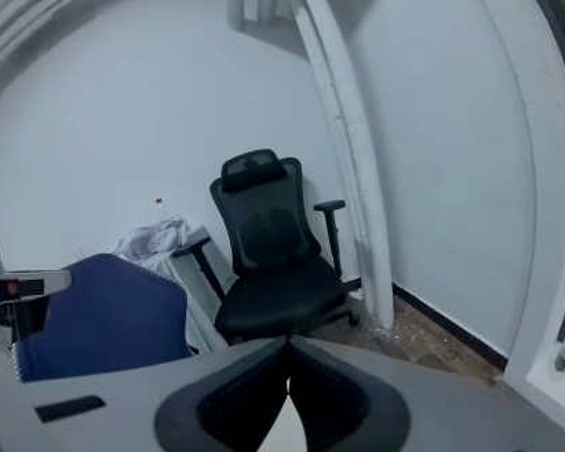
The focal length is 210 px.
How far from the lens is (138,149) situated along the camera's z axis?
107.6cm

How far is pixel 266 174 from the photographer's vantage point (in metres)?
1.07

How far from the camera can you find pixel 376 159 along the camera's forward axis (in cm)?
100.8

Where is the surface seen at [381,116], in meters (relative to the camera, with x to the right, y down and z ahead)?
(0.457, -0.520, 0.861)

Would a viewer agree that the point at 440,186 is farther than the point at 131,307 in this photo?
Yes

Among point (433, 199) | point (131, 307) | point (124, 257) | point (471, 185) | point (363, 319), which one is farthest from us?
point (363, 319)

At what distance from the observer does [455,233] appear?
64.0 cm

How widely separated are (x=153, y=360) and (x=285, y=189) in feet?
3.01

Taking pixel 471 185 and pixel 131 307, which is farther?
pixel 471 185

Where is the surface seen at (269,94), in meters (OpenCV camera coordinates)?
(-0.084, -0.790, 1.141)

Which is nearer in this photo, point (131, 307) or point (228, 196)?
point (131, 307)

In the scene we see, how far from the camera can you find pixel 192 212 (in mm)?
1171

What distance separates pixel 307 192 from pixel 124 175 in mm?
1121

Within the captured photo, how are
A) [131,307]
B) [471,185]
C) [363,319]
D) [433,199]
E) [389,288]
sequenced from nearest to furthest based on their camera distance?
[131,307], [471,185], [433,199], [389,288], [363,319]

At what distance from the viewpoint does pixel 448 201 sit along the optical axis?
2.106 feet

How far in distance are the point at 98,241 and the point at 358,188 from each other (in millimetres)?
1565

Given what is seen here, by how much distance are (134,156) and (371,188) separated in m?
1.30

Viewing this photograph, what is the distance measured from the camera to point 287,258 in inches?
43.31

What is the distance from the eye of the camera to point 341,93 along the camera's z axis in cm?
75.3

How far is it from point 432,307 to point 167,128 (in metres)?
1.73

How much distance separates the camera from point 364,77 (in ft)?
2.83

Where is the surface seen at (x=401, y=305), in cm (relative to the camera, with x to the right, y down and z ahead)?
(69.4, 46.0, 106.0)

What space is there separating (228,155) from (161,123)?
1.477ft
